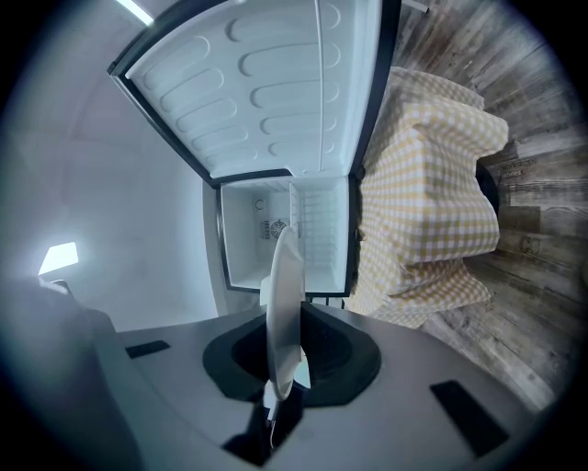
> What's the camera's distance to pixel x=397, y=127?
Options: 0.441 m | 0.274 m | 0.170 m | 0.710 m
0.170 m
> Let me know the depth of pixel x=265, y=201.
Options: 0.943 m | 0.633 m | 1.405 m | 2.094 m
0.633 m
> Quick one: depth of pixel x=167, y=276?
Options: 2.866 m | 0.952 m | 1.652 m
1.652 m
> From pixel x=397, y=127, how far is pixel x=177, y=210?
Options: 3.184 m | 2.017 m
2.017 m
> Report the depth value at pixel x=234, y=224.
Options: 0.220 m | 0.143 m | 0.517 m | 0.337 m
0.517 m
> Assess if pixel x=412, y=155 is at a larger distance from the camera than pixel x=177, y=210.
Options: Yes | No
No
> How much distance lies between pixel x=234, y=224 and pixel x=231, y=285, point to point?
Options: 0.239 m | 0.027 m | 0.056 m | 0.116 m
0.239 m
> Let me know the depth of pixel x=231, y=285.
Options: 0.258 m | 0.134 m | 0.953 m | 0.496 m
0.496 m
